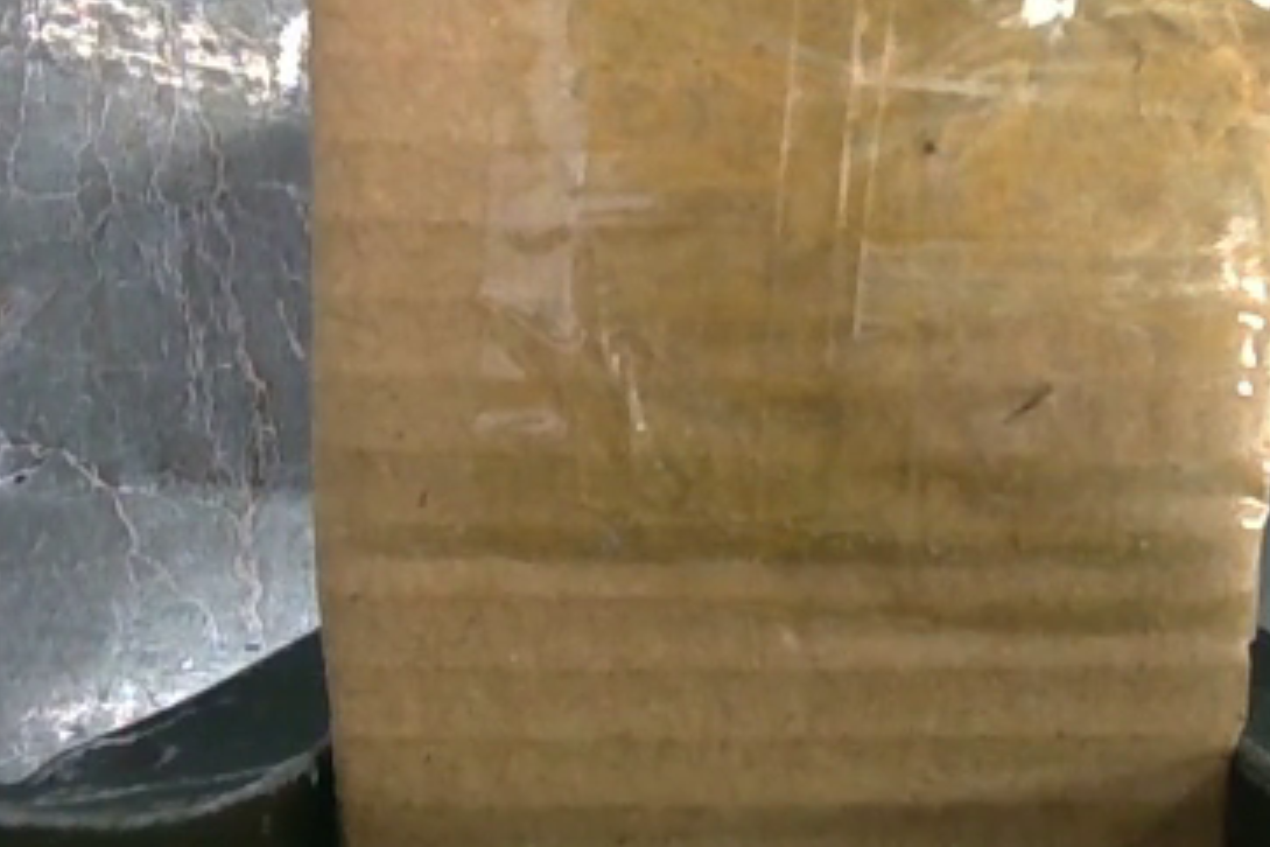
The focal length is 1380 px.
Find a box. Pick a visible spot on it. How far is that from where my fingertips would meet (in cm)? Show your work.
Where the fingertips would meet: pixel (795, 502), depth ≈ 14.9 cm
Box: pixel (809, 201), depth ≈ 6.8 cm
Ahead = object depth - fingertip depth = 6.8 - 14.9 = -8.1 cm
Right of the fingertips ≈ 0.2 cm
Down from the fingertips ≈ -2.5 cm
Straight-line distance = √(ahead² + right² + down²) = √((-8.1)² + 0.2² + (-2.5)²) = 8.5 cm
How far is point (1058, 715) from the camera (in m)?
0.073
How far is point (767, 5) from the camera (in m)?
0.067
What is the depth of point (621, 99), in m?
0.067
